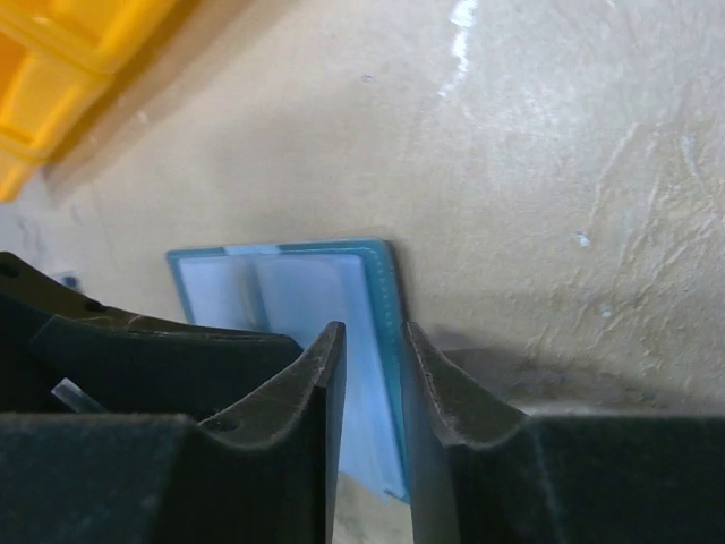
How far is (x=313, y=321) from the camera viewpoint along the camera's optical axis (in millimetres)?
191

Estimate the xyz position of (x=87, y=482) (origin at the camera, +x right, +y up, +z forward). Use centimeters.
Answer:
(-1.7, -1.3, 3.1)

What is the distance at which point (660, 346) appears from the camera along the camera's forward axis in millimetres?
115

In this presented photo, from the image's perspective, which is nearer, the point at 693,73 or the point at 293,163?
the point at 693,73

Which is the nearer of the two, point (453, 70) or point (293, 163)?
point (453, 70)

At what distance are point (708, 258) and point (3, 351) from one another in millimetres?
214

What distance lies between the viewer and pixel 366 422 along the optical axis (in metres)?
0.19

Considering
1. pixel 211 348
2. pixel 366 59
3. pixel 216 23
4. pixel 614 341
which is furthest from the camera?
pixel 216 23

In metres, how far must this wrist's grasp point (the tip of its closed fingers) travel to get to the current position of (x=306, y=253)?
0.05

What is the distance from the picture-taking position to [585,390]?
13.2 centimetres

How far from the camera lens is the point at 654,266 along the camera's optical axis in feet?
0.36

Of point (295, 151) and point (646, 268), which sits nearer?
point (646, 268)

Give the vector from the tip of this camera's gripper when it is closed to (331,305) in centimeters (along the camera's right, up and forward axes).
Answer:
(-1.4, 0.5, 3.2)

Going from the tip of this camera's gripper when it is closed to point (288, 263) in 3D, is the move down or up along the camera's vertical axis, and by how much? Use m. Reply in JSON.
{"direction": "up", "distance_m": 0.021}

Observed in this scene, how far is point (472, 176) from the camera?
13.7 centimetres

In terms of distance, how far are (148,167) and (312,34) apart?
0.14 m

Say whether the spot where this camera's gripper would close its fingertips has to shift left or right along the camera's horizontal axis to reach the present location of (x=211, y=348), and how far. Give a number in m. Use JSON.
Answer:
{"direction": "left", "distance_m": 0.055}

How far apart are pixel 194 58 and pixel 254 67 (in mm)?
40

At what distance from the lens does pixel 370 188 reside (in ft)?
0.54

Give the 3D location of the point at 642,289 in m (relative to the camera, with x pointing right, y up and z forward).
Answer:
(0.067, -0.004, 0.114)

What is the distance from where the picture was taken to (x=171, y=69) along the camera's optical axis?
22.2 cm

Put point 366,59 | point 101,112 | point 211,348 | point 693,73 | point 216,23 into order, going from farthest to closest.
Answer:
1. point 101,112
2. point 216,23
3. point 211,348
4. point 366,59
5. point 693,73

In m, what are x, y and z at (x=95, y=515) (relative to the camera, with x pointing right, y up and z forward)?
(-0.017, -0.015, 0.030)

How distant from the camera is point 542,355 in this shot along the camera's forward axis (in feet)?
0.45

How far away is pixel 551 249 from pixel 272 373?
103mm

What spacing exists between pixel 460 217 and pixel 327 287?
0.192 feet

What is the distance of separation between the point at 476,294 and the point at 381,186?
0.05m
